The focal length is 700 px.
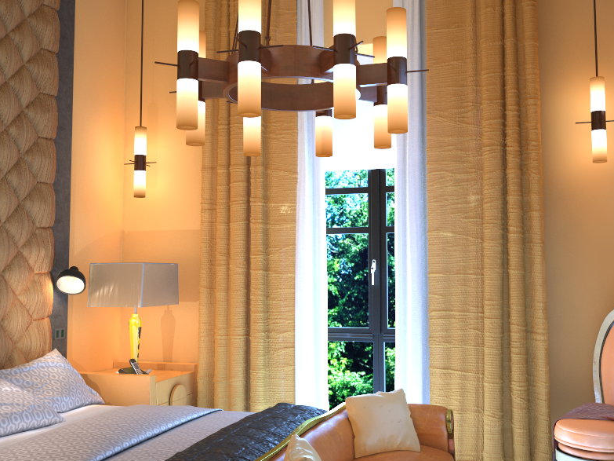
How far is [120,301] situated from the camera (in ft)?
15.5

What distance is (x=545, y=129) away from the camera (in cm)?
456

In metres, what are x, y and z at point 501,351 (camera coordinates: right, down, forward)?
(1.23, 0.77, 4.37)

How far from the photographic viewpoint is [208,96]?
323 cm

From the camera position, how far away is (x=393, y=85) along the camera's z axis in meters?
2.93

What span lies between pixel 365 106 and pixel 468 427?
240 centimetres

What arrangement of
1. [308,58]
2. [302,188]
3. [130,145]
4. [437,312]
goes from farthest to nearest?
1. [130,145]
2. [302,188]
3. [437,312]
4. [308,58]

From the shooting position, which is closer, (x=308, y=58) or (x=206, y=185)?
(x=308, y=58)

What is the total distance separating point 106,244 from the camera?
5.36 meters

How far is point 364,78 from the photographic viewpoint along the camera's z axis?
9.84ft

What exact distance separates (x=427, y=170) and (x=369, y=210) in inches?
26.7

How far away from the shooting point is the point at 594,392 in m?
4.37

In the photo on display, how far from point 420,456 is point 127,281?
89.3 inches

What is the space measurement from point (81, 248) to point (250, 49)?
2.94 meters

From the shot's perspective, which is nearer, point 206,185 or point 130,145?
point 206,185

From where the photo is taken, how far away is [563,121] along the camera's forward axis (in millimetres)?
4529

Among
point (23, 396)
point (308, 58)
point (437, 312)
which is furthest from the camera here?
point (437, 312)

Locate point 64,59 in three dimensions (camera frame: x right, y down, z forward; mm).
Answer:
(-1666, -1178, 4850)

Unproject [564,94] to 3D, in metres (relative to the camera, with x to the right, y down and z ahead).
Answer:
(1.71, -0.90, 4.53)

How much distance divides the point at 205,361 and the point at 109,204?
1429 millimetres

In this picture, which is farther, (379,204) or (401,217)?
(379,204)

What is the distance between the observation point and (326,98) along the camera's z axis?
11.0 feet

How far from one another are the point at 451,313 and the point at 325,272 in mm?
936
